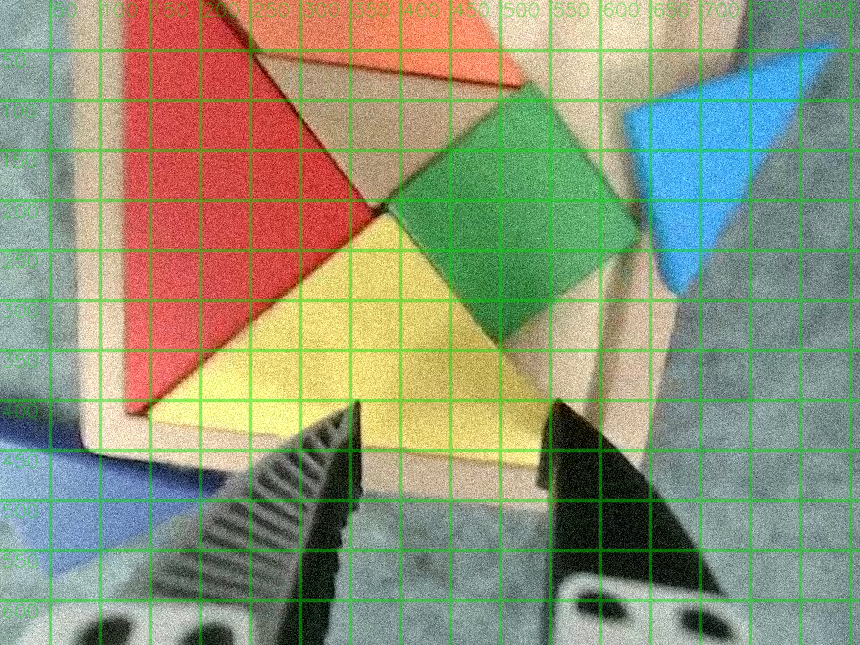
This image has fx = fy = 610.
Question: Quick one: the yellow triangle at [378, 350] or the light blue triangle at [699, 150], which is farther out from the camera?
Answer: the yellow triangle

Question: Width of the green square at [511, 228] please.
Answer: 1.4 inches

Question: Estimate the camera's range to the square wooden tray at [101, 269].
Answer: 5.0 inches

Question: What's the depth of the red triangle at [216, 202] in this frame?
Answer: 4.9 inches

